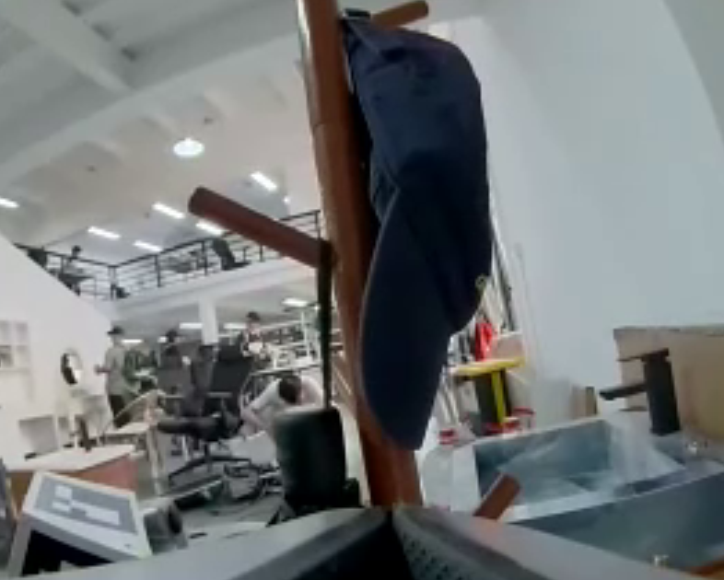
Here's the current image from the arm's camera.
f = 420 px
nearer of the surface at (114, 252) and the surface at (570, 200): surface at (570, 200)
nearer of the surface at (111, 95) and the surface at (589, 274): surface at (589, 274)
nearer of the surface at (161, 509) and the surface at (250, 451): surface at (161, 509)
